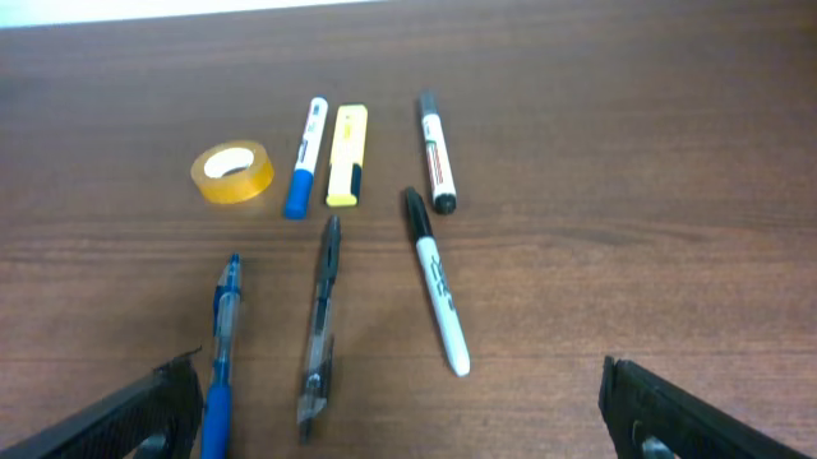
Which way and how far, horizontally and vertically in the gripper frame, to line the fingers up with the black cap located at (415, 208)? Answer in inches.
Right 0.2 in, then down 1.4 in.

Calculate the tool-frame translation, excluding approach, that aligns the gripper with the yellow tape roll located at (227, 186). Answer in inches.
Left 5.2 in, then down 1.1 in.

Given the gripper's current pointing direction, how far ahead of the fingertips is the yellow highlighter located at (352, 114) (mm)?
~287 mm.

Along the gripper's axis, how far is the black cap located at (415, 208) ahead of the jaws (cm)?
~19.2 cm.

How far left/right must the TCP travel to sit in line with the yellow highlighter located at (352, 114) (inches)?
Left 1.8 in.

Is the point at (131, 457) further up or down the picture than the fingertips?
Down.

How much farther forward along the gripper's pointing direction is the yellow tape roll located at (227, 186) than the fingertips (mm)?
~215 mm.

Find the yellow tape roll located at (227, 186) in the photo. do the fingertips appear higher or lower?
Lower.

